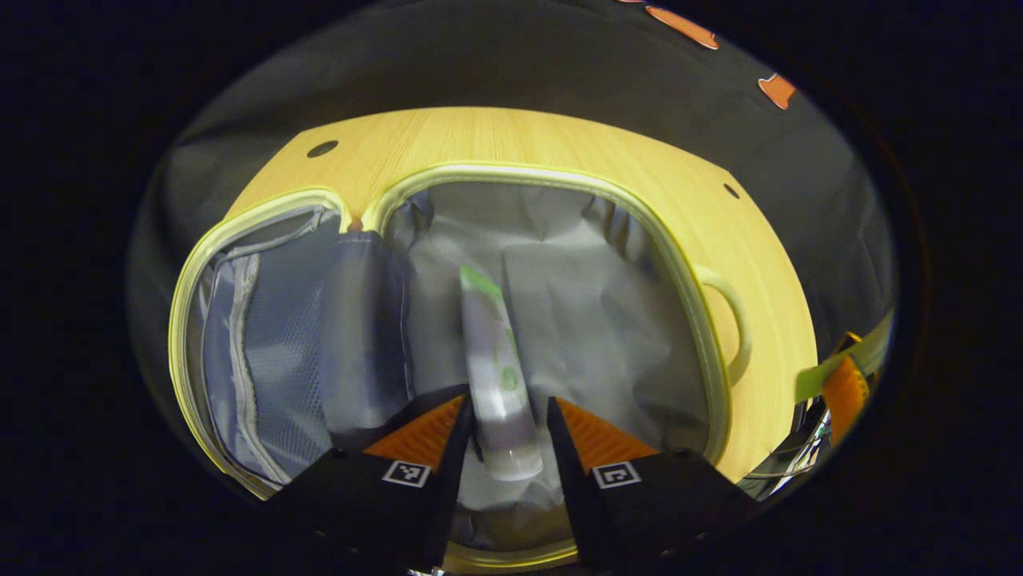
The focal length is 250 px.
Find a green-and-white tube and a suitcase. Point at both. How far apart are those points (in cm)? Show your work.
Green-and-white tube: at (495, 376), depth ≈ 13.1 cm
Suitcase: at (688, 264), depth ≈ 15.0 cm
Offset in the image plane ≈ 15.6 cm
Depth offset = 15.0 - 13.1 = 1.9 cm
Distance = √(offset in the image plane² + depth offset²) = √(15.6² + 1.9²) = 15.7 cm
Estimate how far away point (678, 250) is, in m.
0.156
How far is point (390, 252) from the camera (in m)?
0.146
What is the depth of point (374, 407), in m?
0.092
